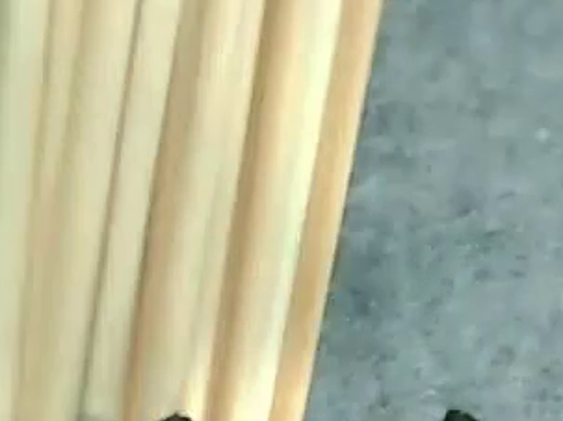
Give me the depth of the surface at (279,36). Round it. Roughly 12 cm.
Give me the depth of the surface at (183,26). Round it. Roughly 12 cm.
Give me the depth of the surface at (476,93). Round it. Roughly 14 cm.
